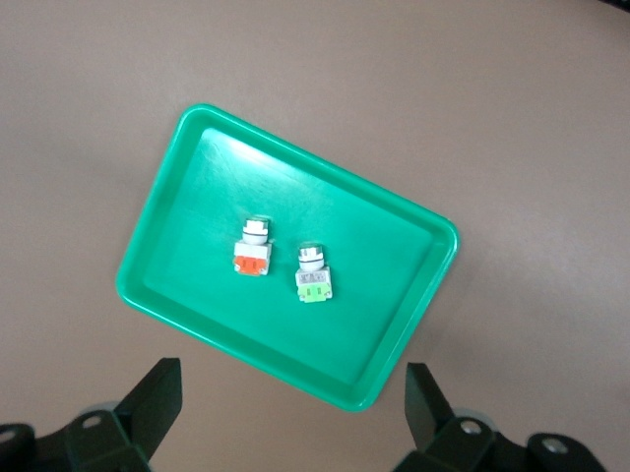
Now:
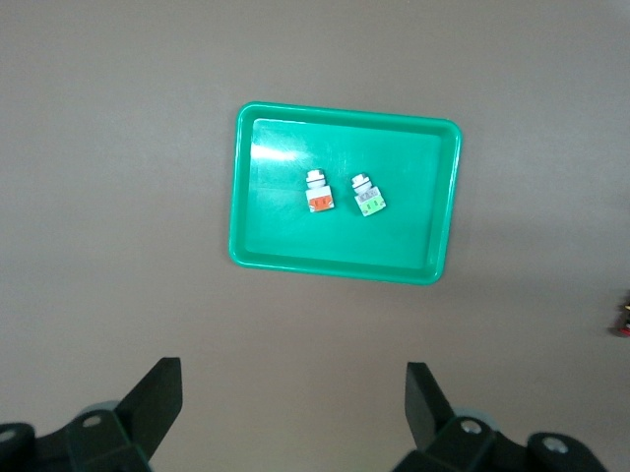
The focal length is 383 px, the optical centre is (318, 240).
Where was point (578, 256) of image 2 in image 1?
hidden
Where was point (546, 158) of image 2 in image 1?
[552, 309]
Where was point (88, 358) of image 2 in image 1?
out of view
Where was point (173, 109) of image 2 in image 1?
[108, 75]
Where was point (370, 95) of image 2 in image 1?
[363, 151]
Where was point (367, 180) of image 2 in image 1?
[320, 258]
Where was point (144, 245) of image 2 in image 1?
[15, 230]
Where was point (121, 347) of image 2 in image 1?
out of view
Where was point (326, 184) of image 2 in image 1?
[266, 242]
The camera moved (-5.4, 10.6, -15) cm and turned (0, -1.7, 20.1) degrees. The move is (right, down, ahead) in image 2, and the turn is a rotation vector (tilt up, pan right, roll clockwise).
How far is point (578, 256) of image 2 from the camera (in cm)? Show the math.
In image 1: hidden, so can't triangulate
Depth by eye ~ 61.1 cm
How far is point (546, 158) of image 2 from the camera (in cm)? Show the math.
In image 1: (552, 309)
Lens distortion: small
Corrected for the turn = (552, 309) rotated by (0, 1.7, -20.1) degrees = (577, 222)
Shift in y = 222 - 158 = 64 px
Pixels from centre = 222 - 240 = -18 px
Depth = (focal length * move down - pixels from centre * move ahead) / shift = (383 * 10.6 - (-18) * (-15)) / 64 = (4059.8 - 270) / 64 = 3789.8 / 64 = 59.2 cm
